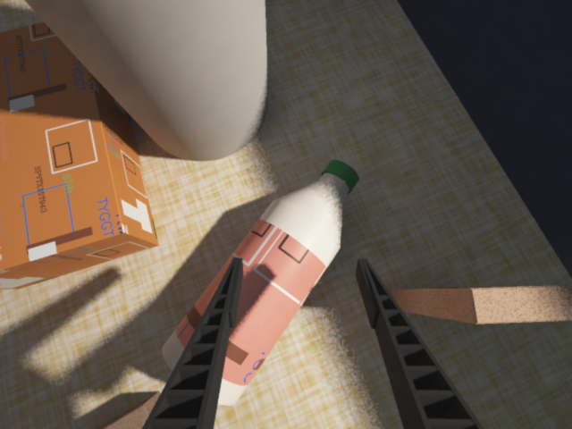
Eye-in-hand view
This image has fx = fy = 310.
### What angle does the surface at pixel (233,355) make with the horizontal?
23°

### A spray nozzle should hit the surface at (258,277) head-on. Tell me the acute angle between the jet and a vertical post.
6°

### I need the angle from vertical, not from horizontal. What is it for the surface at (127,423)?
90°

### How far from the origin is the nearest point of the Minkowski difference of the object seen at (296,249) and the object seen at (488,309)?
0.059 m

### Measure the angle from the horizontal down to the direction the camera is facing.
76°

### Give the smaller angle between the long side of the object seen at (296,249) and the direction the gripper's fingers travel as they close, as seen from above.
55°

